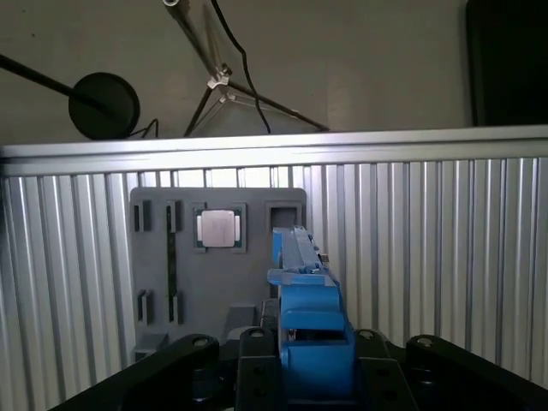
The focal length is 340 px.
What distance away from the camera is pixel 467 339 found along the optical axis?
1.394ft

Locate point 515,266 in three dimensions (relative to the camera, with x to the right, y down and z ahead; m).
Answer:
(0.304, 0.071, 0.423)

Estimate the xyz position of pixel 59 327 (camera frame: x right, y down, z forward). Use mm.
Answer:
(-263, 144, 412)

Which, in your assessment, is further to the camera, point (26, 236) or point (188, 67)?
point (188, 67)

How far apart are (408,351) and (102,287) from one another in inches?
15.53

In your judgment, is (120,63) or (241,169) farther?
(120,63)

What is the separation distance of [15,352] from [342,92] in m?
1.163

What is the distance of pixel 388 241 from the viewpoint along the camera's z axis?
421 millimetres

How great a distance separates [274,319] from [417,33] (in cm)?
141.1

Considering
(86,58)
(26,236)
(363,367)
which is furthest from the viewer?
(86,58)

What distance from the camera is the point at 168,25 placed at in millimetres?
1219

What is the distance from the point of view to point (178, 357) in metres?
0.099

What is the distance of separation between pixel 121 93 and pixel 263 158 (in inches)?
38.68

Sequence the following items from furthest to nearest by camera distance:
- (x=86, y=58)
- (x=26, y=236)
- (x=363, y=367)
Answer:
(x=86, y=58)
(x=26, y=236)
(x=363, y=367)

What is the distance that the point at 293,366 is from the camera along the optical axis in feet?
0.331

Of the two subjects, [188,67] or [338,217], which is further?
[188,67]

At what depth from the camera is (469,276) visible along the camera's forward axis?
426 millimetres

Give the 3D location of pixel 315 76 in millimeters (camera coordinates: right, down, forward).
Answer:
(152, -486, 1230)

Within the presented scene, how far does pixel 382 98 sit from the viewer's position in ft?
4.039

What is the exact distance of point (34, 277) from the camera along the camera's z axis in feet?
1.337

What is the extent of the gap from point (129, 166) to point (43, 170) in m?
0.104

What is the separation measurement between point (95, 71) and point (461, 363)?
1424 mm

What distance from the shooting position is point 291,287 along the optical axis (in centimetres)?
12.0
